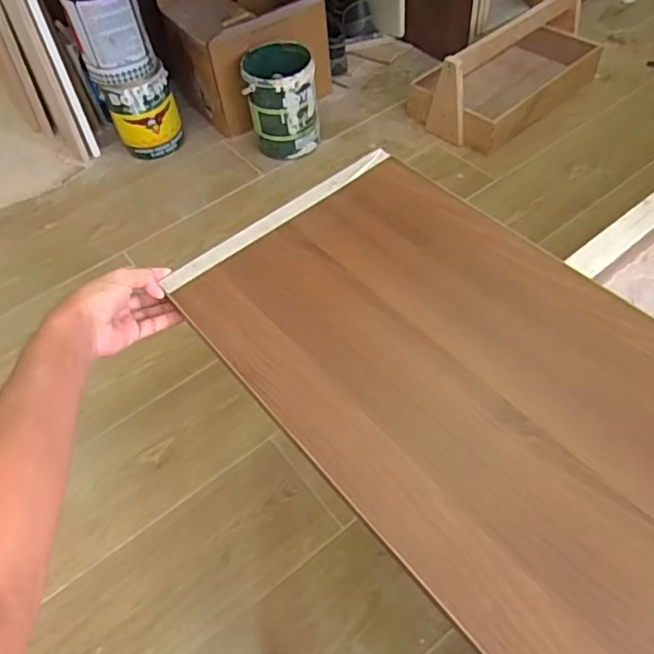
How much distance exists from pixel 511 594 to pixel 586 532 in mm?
79

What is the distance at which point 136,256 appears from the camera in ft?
3.954

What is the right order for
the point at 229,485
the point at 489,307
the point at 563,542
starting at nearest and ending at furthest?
the point at 563,542, the point at 489,307, the point at 229,485

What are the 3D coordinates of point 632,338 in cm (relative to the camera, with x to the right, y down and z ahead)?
(28.3, 1.1, 51.6)

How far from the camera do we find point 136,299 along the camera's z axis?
629 mm

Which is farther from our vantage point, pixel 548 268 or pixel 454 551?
pixel 548 268

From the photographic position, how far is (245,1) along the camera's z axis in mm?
1407

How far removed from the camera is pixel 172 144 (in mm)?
1377

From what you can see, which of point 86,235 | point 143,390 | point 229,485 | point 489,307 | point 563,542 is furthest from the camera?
point 86,235

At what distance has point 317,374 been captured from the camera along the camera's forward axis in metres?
0.530

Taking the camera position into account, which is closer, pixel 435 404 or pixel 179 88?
pixel 435 404

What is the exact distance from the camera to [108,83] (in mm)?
1230

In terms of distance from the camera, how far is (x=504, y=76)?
1.406 m

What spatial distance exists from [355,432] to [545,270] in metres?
0.267

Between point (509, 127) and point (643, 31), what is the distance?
0.519 meters

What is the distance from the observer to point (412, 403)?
507 millimetres

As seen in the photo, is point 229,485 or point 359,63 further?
point 359,63

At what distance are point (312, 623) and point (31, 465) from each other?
55.7cm

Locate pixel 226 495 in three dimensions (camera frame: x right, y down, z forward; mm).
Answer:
(-161, 271, 897)

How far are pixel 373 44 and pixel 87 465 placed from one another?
1288 millimetres

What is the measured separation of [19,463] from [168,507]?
57.0 cm

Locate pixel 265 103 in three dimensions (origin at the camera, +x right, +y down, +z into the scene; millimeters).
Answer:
(-136, -490, 1222)

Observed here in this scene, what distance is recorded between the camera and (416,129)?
134.2 centimetres
